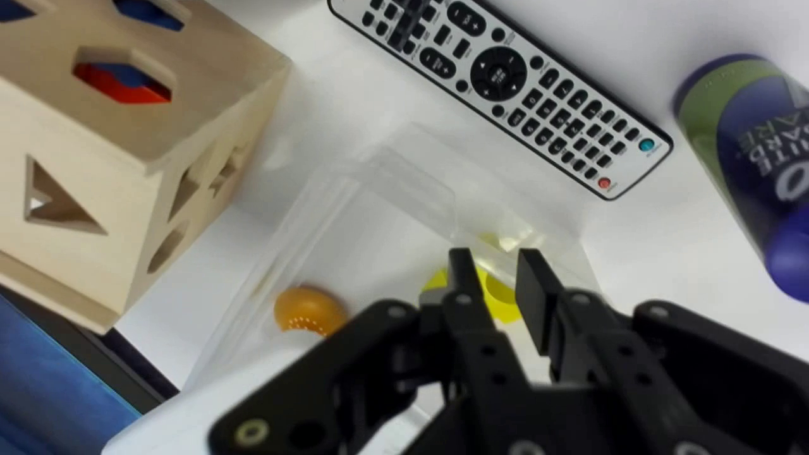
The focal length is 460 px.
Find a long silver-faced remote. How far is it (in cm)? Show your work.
Pixel: (516, 104)
Opposite edges: (475, 111), (525, 38)
Size in the image = √((525 − 475)² + (111 − 38)²) = 88 px
Real size ≈ 4.6 cm
Distance = focal length × real size / size in the image = 460 × 4.6 / 88 = 24.0 cm
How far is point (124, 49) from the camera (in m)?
0.215
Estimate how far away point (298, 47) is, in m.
0.283
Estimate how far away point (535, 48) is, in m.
0.240
